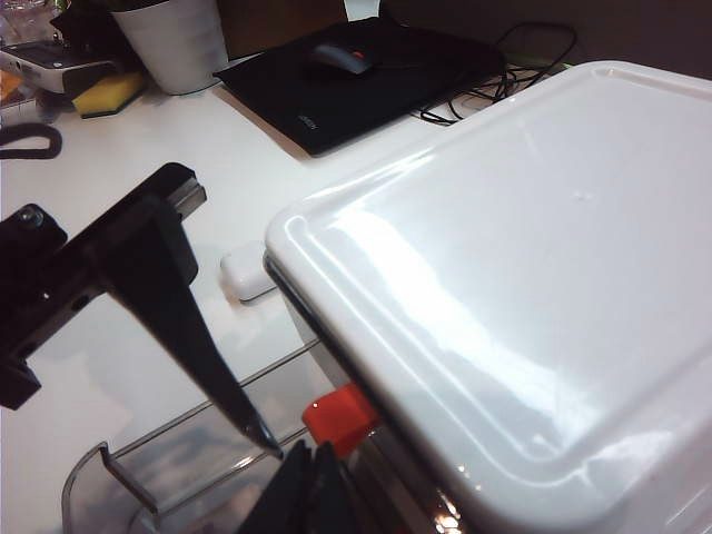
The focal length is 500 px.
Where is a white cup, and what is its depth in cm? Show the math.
Location: (176, 38)
Edge pixels: (139, 55), (222, 36)
Size in the image = √((222 − 139)² + (55 − 36)²) = 85 px
Real size ≈ 13.2 cm
Depth = focal length × real size ÷ size in the image = 500 × 13.2 ÷ 85 = 77.6 cm
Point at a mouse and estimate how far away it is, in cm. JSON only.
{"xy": [352, 60], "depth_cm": 65.3}
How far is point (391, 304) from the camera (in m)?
0.136
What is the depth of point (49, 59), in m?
0.851
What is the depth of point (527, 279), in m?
0.134
